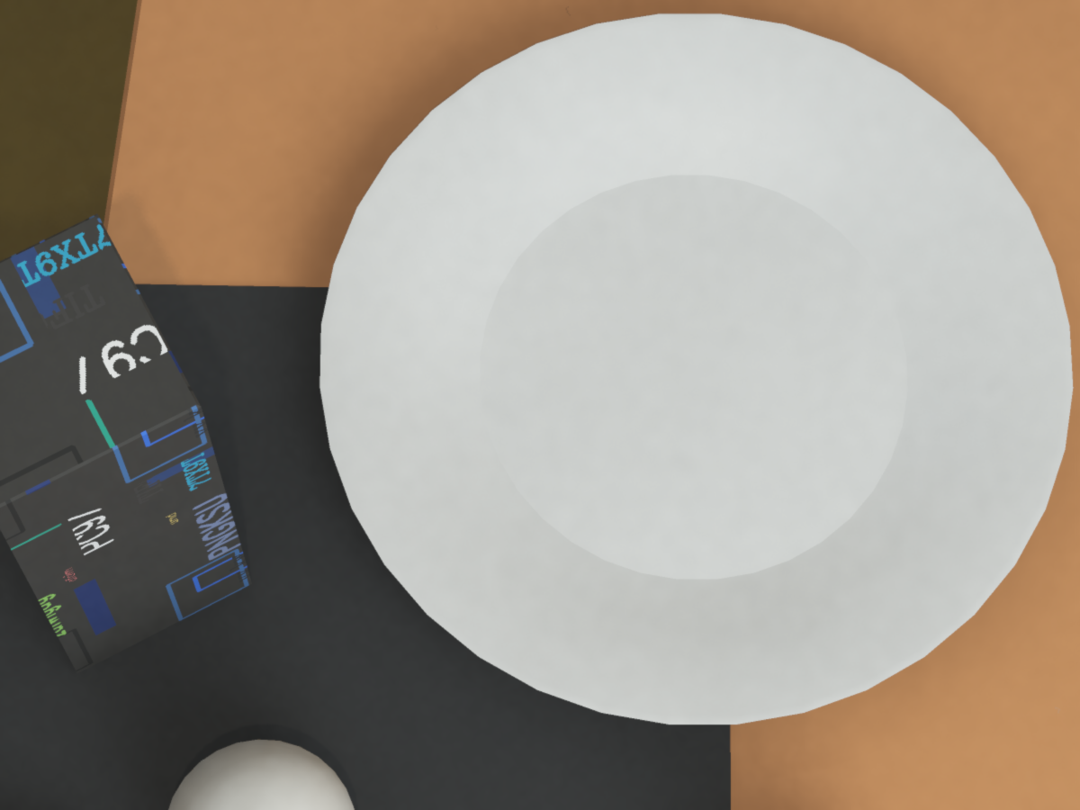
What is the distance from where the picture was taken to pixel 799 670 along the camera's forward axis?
110.9cm

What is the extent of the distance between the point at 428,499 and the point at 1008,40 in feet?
0.922

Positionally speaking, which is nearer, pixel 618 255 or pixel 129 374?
pixel 129 374

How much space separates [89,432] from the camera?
943mm

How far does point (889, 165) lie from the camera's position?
1.173 meters

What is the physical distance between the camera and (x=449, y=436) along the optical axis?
1.144 m

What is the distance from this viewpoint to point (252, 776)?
1.052 m

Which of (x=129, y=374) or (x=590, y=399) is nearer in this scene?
(x=129, y=374)

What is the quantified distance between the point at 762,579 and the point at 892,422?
0.246 ft

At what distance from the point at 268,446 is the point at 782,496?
0.183 metres

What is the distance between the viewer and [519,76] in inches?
46.24

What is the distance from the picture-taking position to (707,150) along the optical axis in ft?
3.874

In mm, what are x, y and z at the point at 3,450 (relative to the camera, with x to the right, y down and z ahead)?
(-156, 13, 941)

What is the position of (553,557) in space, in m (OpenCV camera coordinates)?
(0.005, 0.053, 1.132)

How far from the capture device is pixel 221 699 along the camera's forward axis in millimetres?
1122

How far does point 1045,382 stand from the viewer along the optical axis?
114.0 cm

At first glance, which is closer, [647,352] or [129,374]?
[129,374]

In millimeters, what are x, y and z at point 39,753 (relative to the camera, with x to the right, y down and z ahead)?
(-172, 120, 1115)

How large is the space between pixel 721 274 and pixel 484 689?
0.174 meters

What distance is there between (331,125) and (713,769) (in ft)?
0.906

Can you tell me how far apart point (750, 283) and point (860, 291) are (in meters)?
0.040
